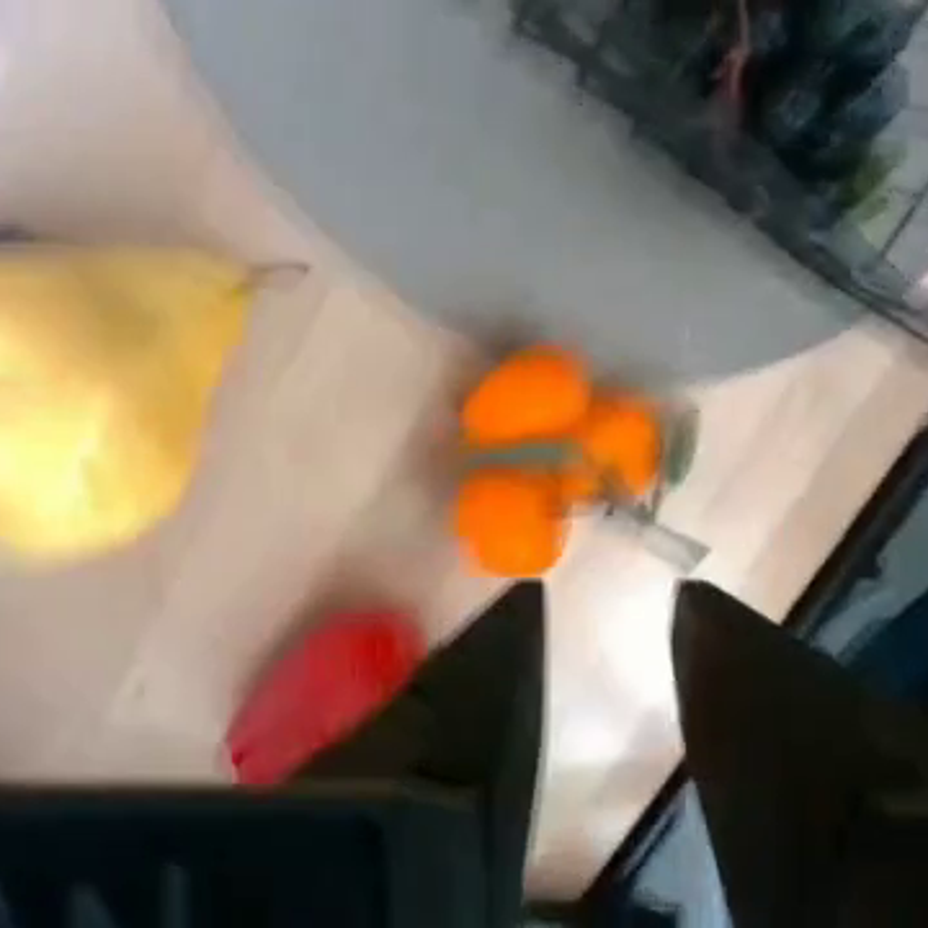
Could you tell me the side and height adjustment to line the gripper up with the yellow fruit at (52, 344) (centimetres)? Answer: left: 12.0 and up: 1.8
